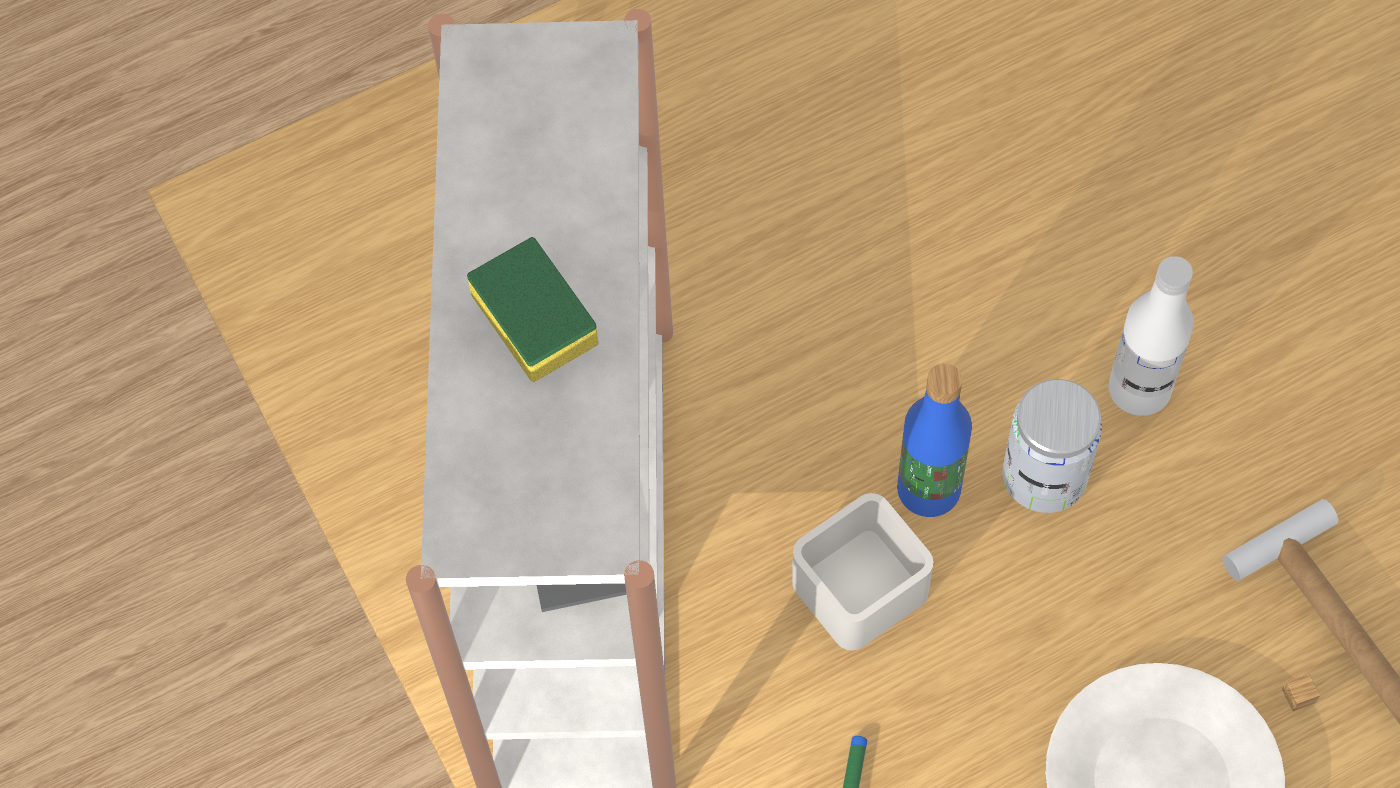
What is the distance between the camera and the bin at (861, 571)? 7.7 ft
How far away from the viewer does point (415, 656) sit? 7.6 ft
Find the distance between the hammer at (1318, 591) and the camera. 7.6 ft
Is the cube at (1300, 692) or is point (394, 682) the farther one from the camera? point (394, 682)
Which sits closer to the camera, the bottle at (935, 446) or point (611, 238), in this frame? point (611, 238)
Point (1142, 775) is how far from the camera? 7.4 ft
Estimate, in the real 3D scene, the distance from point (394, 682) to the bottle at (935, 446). 3.6 ft
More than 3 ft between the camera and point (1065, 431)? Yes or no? yes
